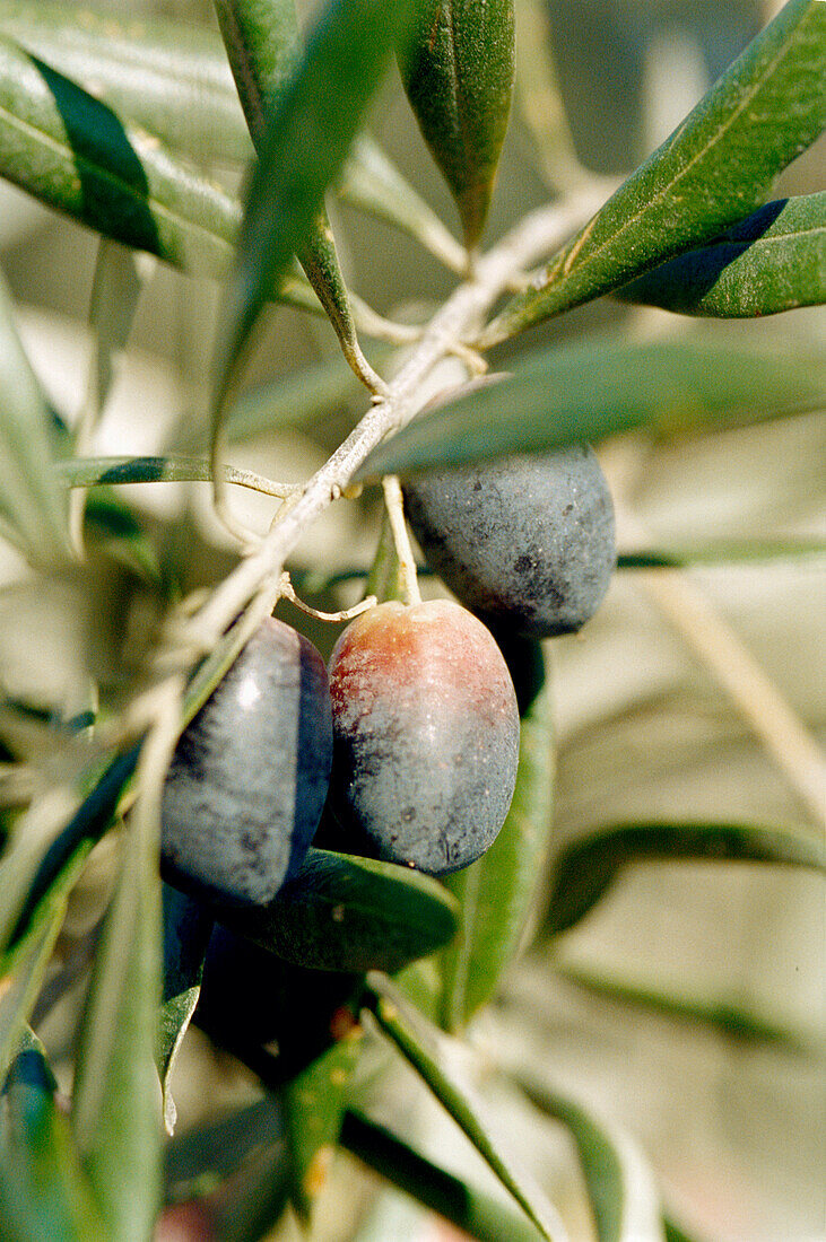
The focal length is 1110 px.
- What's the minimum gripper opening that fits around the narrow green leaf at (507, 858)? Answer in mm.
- about 9mm
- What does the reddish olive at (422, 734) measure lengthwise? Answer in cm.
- about 2.0cm
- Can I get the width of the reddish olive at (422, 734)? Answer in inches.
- about 0.5in
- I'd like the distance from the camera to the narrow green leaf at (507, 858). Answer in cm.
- about 10.8cm
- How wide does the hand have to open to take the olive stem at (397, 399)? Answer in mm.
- about 3mm
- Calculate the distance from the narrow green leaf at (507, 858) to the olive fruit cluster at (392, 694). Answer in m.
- about 0.034m
